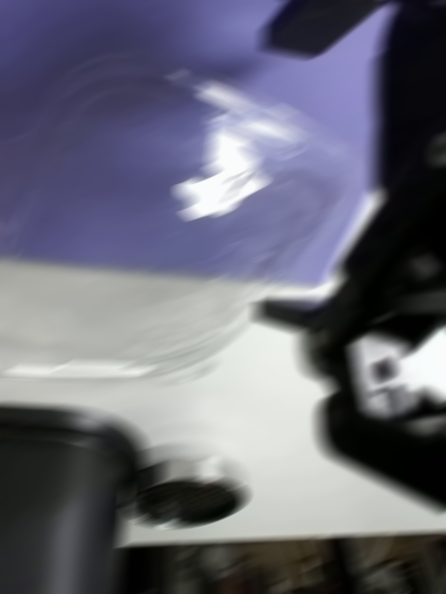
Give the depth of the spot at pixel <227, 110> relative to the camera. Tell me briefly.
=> Approximately 0.184 m.
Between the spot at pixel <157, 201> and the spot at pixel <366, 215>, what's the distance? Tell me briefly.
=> Around 0.107 m.
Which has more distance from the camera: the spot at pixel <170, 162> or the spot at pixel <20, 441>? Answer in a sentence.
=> That's the spot at pixel <20, 441>.
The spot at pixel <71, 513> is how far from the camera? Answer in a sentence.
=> I'd say 0.303 m.
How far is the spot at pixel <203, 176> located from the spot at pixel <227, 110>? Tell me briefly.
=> 0.032 m or so.
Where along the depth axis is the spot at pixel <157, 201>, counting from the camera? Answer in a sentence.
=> That's 0.211 m.
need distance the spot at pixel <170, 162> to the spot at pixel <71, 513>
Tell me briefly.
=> Looks like 0.235 m.
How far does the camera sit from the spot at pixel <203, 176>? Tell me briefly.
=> 0.204 m.
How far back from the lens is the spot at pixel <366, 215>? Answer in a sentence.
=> It's about 0.230 m away.
